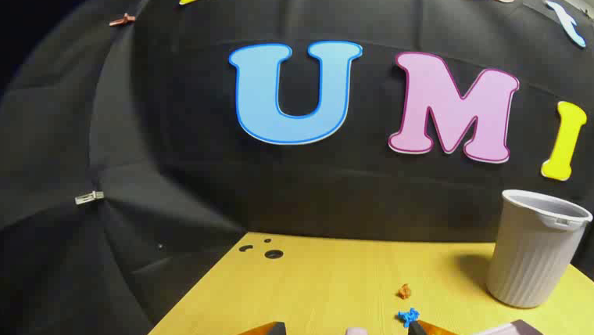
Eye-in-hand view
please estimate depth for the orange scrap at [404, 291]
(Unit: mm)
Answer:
Roughly 416 mm.
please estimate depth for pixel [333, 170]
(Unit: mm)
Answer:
Roughly 618 mm.
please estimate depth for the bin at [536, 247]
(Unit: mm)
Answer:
Roughly 249 mm.
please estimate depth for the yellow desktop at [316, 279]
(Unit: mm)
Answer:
Roughly 502 mm.
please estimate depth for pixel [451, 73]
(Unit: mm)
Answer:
Roughly 461 mm.
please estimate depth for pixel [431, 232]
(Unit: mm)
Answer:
Roughly 616 mm.
